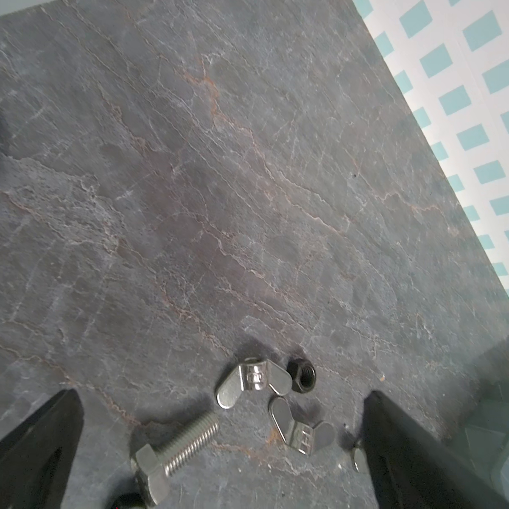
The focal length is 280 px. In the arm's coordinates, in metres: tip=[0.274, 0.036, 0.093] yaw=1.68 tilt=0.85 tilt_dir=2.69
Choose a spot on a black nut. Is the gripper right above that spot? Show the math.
Black nut: at (301, 376)
Spot straight below the gripper: (139, 369)
Offset right in the picture ≈ 0.128 m
Offset up in the picture ≈ -0.016 m
Picture right, in the arm's axes = (cos(yaw), sin(yaw)) = (cos(1.68), sin(1.68)) = (-0.109, 0.994)
Picture up, in the arm's axes = (-sin(yaw), cos(yaw)) = (-0.994, -0.109)
Move = offset right × picture right + offset up × picture up = 0.128 × (-0.109, 0.994) + (-0.016) × (-0.994, -0.109) = (0.002, 0.129) m
Goal = tip + move = (0.274, 0.036) + (0.002, 0.129) = (0.276, 0.165) m
Distance to move = √(0.002² + 0.129²) = 0.129 m
Lined up (within 0.02 m)? 0.129 ≥ 0.02, so no
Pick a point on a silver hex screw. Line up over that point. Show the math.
Silver hex screw: at (176, 450)
Spot straight below the gripper: (139, 369)
Offset right in the picture ≈ 0.018 m
Offset up in the picture ≈ -0.039 m
Picture right, in the arm's axes = (cos(yaw), sin(yaw)) = (cos(1.68), sin(1.68)) = (-0.109, 0.994)
Picture up, in the arm's axes = (-sin(yaw), cos(yaw)) = (-0.994, -0.109)
Move = offset right × picture right + offset up × picture up = 0.018 × (-0.109, 0.994) + (-0.039) × (-0.994, -0.109) = (0.037, 0.022) m
Goal = tip + move = (0.274, 0.036) + (0.037, 0.022) = (0.311, 0.058) m
Distance to move = √(0.037² + 0.022²) = 0.043 m
Already lined up (within 0.02 m)? 0.043 ≥ 0.02, so no
